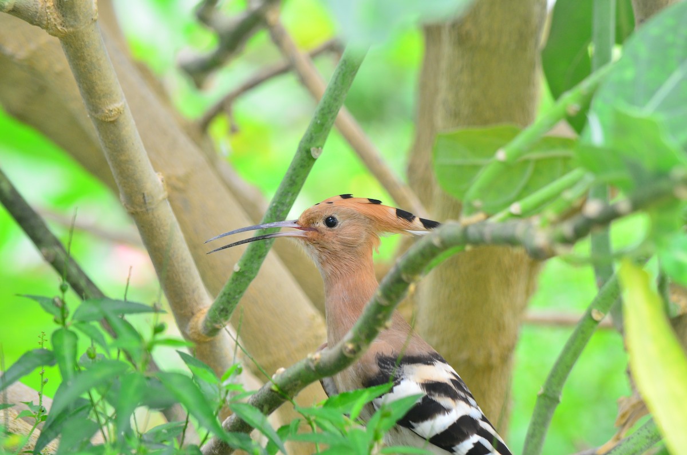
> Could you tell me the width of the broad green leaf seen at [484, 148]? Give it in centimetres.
~5.1 cm
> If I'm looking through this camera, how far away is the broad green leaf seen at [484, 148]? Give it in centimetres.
~62.0 cm
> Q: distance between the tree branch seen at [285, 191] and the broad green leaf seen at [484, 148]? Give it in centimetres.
~15.1 cm
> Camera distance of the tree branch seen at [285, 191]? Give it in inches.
~20.6 in
